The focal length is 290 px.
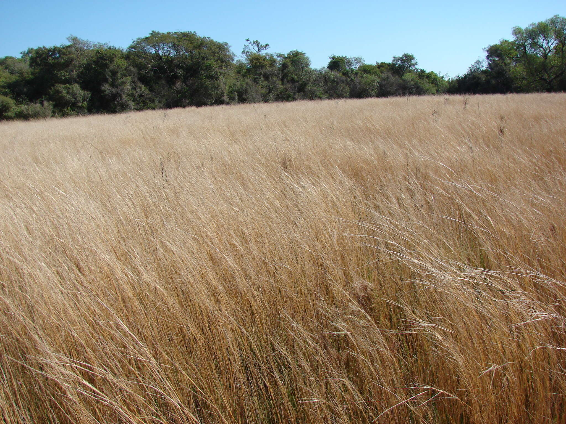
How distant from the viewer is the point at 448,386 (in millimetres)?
1030

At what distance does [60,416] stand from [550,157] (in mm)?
4617

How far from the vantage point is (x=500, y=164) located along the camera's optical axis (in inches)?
118

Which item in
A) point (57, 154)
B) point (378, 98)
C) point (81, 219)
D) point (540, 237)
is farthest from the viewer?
point (378, 98)

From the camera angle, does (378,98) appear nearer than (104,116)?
No

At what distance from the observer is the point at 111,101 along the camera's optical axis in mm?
25391

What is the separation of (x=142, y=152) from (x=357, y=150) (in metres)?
3.43

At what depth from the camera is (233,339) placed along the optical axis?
1.26 meters

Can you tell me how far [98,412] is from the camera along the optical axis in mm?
1011

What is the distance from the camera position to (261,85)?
90.9 ft

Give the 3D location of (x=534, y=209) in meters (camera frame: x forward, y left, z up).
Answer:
(1.97, -1.71, 0.02)

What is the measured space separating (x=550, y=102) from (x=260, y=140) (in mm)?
9272

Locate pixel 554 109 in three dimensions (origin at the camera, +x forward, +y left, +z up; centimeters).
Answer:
(674, -631, 239)

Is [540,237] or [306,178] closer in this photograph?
[540,237]

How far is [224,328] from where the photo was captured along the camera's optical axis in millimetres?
1302

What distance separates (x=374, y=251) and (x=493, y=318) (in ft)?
2.28

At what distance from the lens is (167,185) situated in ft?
9.86

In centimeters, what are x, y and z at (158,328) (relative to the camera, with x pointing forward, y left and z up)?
(133, 57, -53)

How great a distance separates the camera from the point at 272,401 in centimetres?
105

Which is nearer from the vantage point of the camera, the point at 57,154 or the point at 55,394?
the point at 55,394

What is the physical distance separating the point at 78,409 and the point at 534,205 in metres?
2.87

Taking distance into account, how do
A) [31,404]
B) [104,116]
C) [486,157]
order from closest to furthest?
[31,404] → [486,157] → [104,116]

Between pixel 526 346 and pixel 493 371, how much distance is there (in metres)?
0.20
